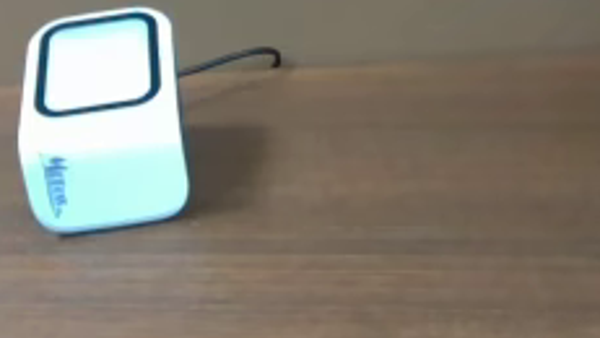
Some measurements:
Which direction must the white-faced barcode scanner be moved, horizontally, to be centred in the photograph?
right
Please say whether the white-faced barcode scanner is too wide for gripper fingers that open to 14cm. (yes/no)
no
